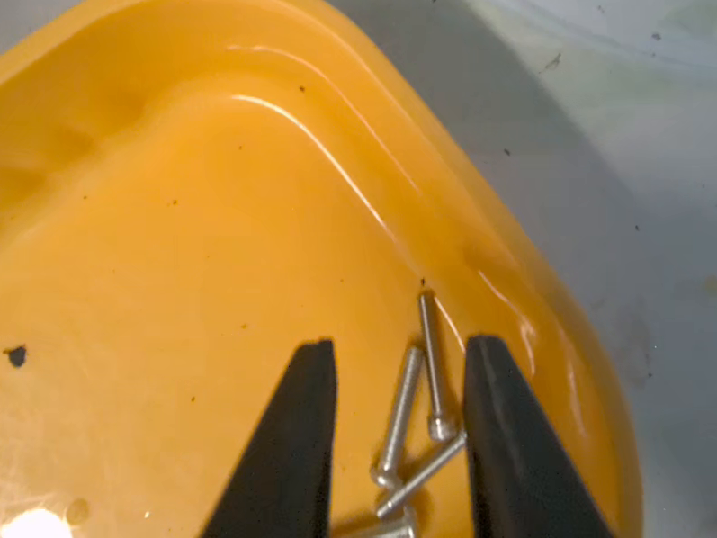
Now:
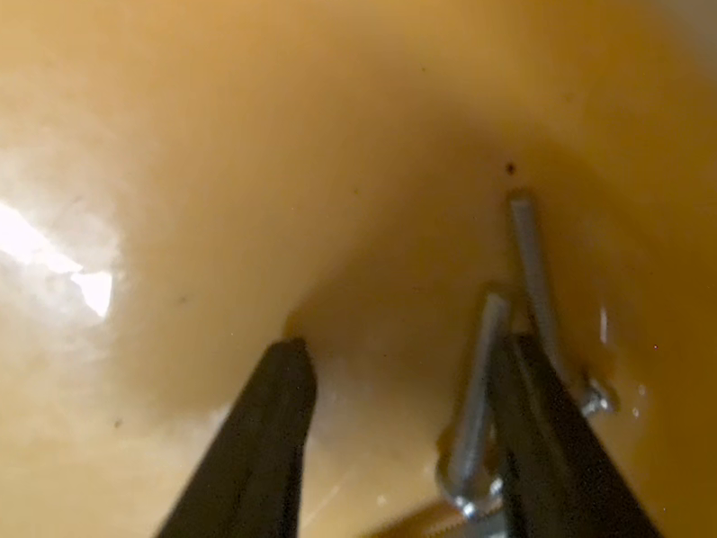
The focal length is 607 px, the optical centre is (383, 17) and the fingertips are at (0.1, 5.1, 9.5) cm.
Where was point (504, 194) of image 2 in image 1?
[418, 294]
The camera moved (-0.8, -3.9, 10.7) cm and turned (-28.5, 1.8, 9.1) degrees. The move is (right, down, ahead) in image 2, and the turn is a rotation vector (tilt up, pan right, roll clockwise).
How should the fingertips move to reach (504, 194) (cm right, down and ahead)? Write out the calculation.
Same point in image 1: (418, 294)
Lens distortion: small, but non-square pixels can throw off triangulation
Depth ~ 9.4 cm
Right of the camera ~ 1.9 cm
Down from the camera ~ 2.5 cm
From the fingertips = (right, down, depth) - fingertips = (1.9, 2.5, 9.4) - (0.1, 5.1, 9.5) = (1.8, -2.6, -0.1) cm
Between the fingers? no
